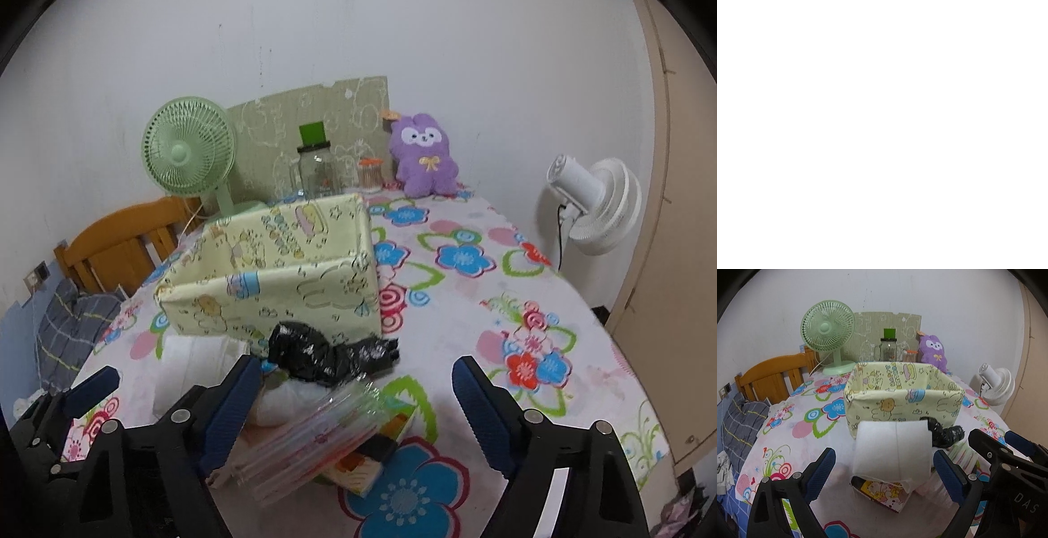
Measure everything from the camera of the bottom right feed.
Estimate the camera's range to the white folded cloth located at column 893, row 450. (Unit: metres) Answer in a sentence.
In this image, the depth of the white folded cloth located at column 893, row 450 is roughly 0.131 metres.
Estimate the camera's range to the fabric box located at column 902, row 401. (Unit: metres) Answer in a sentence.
In this image, the depth of the fabric box located at column 902, row 401 is roughly 0.177 metres.
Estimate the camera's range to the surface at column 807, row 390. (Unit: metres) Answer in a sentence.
In this image, the depth of the surface at column 807, row 390 is roughly 0.395 metres.
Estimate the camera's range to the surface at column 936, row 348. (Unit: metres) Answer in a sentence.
In this image, the depth of the surface at column 936, row 348 is roughly 0.525 metres.
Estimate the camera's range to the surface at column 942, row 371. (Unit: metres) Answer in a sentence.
In this image, the depth of the surface at column 942, row 371 is roughly 0.551 metres.
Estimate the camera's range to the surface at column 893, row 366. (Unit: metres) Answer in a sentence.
In this image, the depth of the surface at column 893, row 366 is roughly 0.293 metres.
